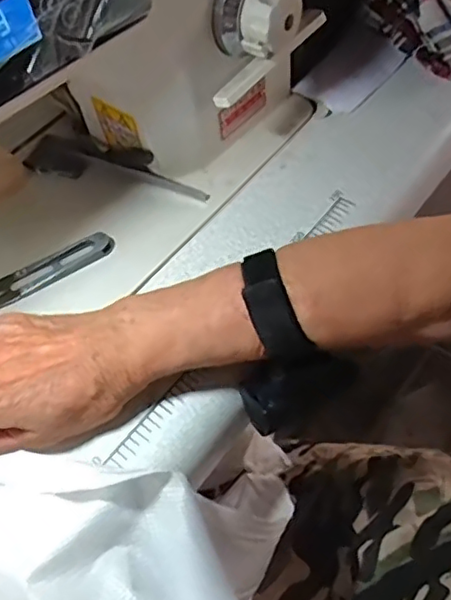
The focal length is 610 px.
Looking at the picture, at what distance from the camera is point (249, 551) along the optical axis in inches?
13.91

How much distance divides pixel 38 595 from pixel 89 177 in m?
0.295

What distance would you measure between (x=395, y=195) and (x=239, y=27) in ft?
0.529

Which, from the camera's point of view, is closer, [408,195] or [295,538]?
[408,195]

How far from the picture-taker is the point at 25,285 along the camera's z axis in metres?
0.422

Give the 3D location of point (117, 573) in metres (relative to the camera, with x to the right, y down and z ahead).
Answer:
(-0.054, 0.137, 0.314)

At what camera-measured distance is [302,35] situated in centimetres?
45.5

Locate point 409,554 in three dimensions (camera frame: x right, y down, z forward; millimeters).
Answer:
(133, 184, 439)

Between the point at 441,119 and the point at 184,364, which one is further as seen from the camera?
the point at 441,119

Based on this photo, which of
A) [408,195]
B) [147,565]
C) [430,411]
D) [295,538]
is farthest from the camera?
[430,411]

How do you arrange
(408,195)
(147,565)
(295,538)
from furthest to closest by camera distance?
(295,538)
(408,195)
(147,565)

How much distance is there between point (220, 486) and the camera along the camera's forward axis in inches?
24.27

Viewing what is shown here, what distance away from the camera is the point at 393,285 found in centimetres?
31.3

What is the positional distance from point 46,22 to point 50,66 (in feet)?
0.068

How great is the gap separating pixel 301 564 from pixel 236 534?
21.3 cm

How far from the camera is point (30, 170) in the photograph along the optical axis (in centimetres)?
47.7

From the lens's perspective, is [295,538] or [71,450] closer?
[71,450]

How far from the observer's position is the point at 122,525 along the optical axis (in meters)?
0.329

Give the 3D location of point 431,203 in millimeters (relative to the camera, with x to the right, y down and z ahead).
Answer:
(258, -121, 750)

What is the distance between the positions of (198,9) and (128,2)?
0.076 meters

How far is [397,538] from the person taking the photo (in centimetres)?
44.6

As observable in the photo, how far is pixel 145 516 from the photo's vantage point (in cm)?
33.6

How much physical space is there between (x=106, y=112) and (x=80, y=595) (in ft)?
0.990
